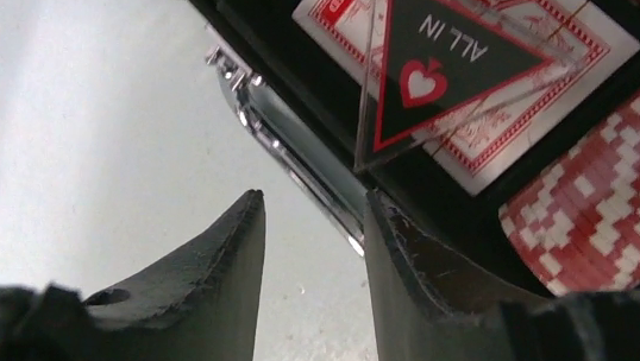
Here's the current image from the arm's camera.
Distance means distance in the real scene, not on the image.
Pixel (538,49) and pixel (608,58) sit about 2.0 cm from each other.
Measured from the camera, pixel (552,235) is 14.0 cm away.
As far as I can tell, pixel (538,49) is 14.2 cm from the camera.
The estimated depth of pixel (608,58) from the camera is 14.2 cm.
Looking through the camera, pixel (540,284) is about 15.5 cm away.
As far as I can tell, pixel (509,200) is 15.8 cm from the camera.
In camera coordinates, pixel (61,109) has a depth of 28.1 cm.
